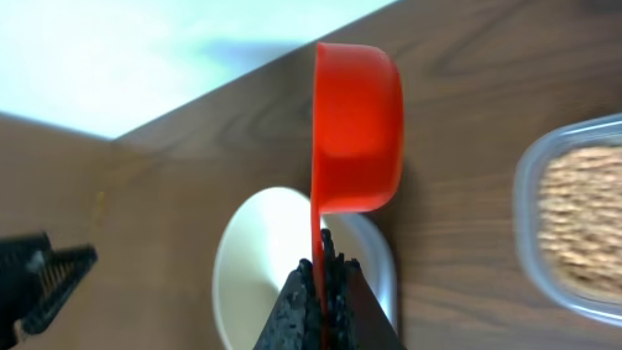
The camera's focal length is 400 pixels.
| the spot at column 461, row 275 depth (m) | 0.35 |
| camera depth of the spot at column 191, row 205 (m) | 0.70 |
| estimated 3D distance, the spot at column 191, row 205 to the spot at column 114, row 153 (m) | 0.44 |
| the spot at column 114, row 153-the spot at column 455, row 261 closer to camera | spot at column 455, row 261 |
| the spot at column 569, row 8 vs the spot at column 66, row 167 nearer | spot at column 569, row 8 |
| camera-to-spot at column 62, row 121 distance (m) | 0.92 |
